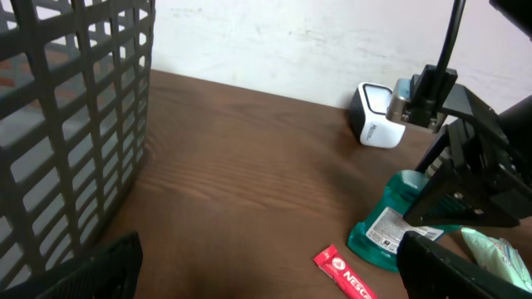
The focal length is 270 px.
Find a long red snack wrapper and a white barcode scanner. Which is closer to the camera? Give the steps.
Long red snack wrapper: pixel (329, 261), depth ≈ 31.0 cm
White barcode scanner: pixel (377, 132), depth ≈ 52.7 cm
Depths: 31.0 < 52.7
Answer: long red snack wrapper
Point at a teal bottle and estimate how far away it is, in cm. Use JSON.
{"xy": [376, 236], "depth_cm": 30.1}
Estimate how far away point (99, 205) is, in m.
0.24
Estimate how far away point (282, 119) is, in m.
0.55
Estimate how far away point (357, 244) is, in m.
0.33
